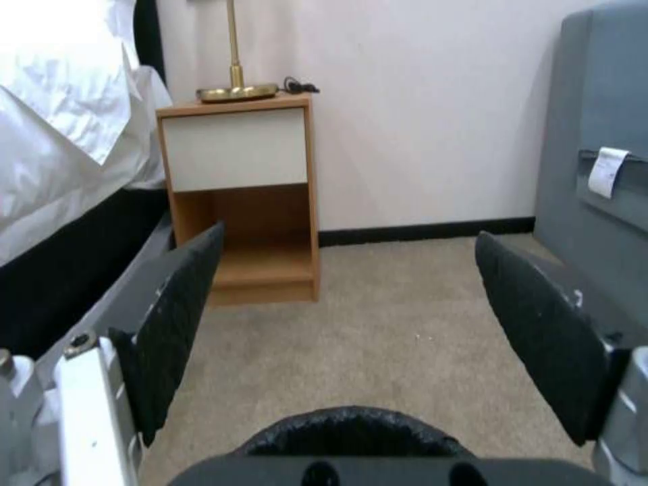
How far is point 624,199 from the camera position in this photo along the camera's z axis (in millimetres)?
809

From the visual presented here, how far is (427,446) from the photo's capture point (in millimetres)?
277

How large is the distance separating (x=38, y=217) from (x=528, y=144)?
1384 mm

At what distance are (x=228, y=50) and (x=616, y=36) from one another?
46.63 inches

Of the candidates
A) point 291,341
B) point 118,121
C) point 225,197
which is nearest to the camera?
point 118,121

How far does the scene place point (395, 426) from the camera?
0.291 meters

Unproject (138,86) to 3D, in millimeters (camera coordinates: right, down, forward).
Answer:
(-518, -325, 908)

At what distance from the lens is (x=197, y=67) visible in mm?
1121

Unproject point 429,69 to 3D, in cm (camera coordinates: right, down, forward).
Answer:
(35.9, -44.3, 112.4)

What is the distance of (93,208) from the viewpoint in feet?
2.187

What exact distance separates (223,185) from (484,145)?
912mm

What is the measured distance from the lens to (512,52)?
1107mm

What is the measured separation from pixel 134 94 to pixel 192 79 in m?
0.557

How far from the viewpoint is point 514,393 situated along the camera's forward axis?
0.674 m

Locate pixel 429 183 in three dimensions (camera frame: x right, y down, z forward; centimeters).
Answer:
(38.8, -16.2, 121.9)

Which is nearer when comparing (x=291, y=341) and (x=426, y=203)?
(x=291, y=341)

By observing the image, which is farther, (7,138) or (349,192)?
(349,192)

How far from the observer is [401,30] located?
1.096m

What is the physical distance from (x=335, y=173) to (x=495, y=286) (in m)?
1.109

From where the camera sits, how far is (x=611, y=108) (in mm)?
983

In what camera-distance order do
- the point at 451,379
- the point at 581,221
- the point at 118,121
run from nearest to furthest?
1. the point at 118,121
2. the point at 451,379
3. the point at 581,221

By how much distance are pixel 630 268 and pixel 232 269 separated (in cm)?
106.7

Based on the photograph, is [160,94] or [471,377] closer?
[471,377]
